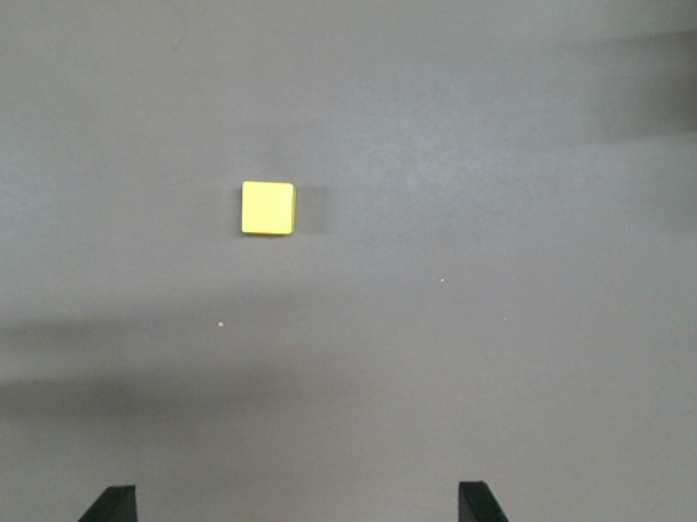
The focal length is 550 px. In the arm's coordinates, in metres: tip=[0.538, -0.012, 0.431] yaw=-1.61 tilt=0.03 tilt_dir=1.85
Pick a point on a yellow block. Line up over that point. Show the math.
Yellow block: at (269, 201)
Where the gripper would land: (331, 299)
Gap right in the image ≈ -0.056 m
Gap up in the image ≈ 0.104 m
Image right, in the arm's axes = (cos(yaw), sin(yaw)) = (cos(-1.61), sin(-1.61)) = (-0.039, -0.999)
Image up, in the arm's axes = (-sin(yaw), cos(yaw)) = (0.999, -0.039)
Move = gap right × image right + gap up × image up = -0.056 × (-0.039, -0.999) + 0.104 × (0.999, -0.039) = (0.106, 0.052) m
New position = tip + move = (0.538, -0.012) + (0.106, 0.052) = (0.644, 0.040) m
Length of the move = √(0.106² + 0.052²) = 0.118 m
Lined up already (within 0.02 m)? 0.118 ≥ 0.02, so no
